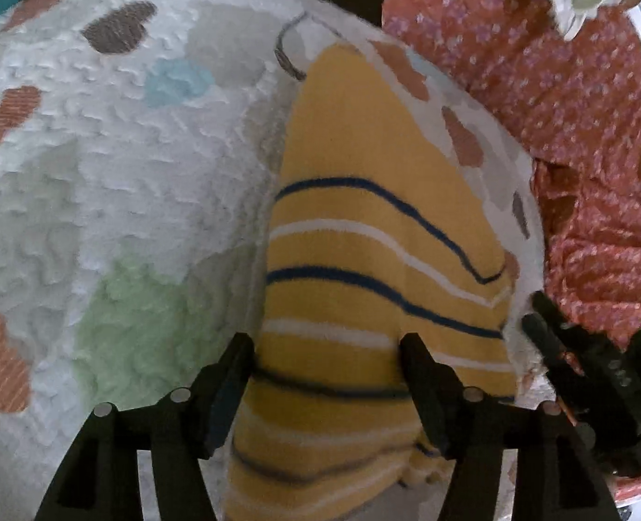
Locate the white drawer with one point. I don't see a white drawer.
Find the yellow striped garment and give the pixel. (376, 239)
